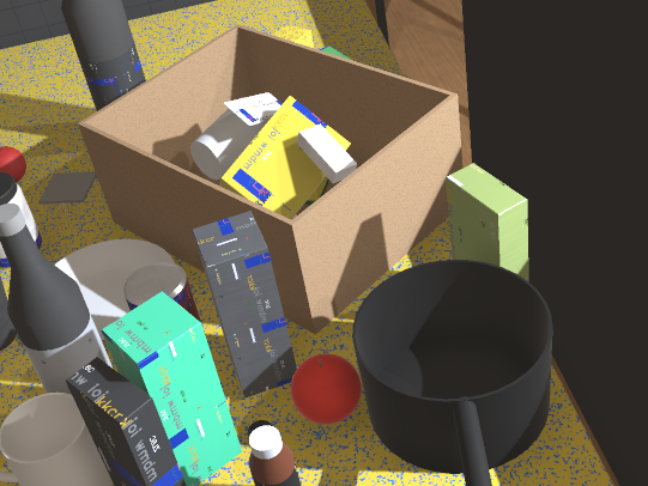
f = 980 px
The depth of point (476, 473) is 83.3 cm.
The depth of the box at pixel (247, 302) is 103.1 cm.
The depth of point (137, 291) is 111.4 cm.
The depth of point (343, 304) is 119.6 cm.
